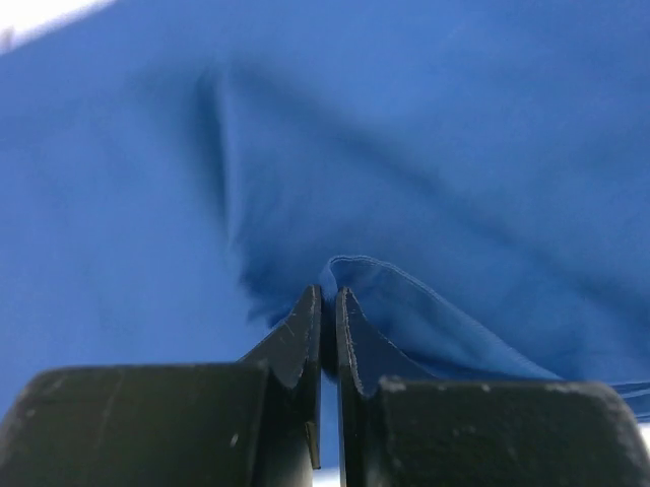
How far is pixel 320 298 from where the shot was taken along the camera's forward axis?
0.133 meters

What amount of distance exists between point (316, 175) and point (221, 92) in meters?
0.072

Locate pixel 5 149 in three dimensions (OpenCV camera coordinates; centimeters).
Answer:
(-21.4, -6.6, 25.8)

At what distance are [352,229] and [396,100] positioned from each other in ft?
0.235

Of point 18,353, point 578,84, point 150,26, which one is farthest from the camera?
point 18,353

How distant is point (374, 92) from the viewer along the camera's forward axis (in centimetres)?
20.6

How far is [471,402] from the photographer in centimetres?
3.2

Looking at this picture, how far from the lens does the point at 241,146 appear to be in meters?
0.228

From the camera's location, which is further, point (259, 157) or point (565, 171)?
point (259, 157)

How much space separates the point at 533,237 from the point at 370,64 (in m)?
0.124

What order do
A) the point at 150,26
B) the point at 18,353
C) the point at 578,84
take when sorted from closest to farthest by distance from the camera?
the point at 578,84 < the point at 150,26 < the point at 18,353

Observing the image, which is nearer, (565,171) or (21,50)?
(565,171)

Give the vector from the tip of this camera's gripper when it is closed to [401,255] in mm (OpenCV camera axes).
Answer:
(39, -15, 71)

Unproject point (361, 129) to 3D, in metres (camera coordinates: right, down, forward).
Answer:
(0.015, -0.064, 0.211)

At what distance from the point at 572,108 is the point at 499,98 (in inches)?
1.39

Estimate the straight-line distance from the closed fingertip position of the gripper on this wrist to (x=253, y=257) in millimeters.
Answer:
108

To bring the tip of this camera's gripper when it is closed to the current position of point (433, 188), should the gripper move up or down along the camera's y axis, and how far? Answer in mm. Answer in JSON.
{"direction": "up", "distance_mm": 50}

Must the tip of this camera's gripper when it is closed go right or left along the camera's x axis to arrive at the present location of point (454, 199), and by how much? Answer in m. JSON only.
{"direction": "right", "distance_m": 0.065}

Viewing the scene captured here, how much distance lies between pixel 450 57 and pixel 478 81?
1.9 centimetres

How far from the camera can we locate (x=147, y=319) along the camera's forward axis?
272mm

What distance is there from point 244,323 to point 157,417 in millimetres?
233

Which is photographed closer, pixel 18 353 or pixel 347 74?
pixel 347 74

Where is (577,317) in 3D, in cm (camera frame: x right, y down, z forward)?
(13.0, 3.6, 21.1)

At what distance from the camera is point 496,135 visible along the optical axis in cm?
20.1

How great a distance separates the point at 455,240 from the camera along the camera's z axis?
0.215 metres

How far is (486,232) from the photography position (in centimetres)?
21.1

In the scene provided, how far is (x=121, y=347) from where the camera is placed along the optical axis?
0.913ft
